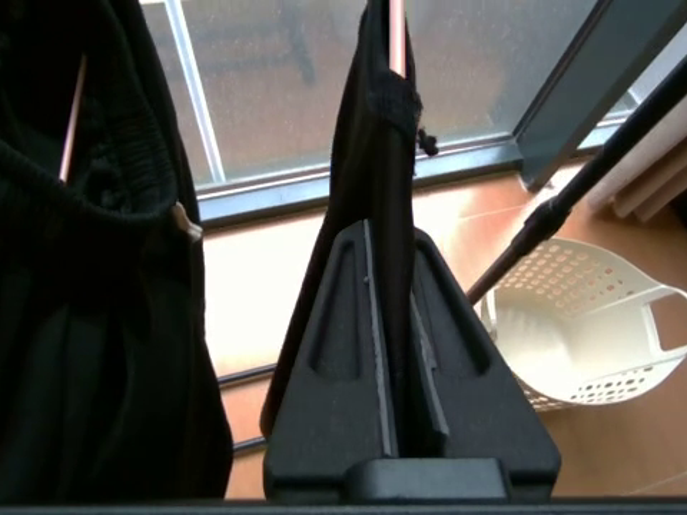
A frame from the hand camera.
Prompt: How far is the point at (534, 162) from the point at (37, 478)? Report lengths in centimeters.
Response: 150.2

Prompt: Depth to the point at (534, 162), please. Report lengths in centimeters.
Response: 144.3

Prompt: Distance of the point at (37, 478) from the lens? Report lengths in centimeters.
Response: 17.5

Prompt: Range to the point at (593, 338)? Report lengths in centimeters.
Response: 116.8

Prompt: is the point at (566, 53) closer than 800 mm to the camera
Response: no

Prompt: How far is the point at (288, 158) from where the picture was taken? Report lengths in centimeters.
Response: 134.6

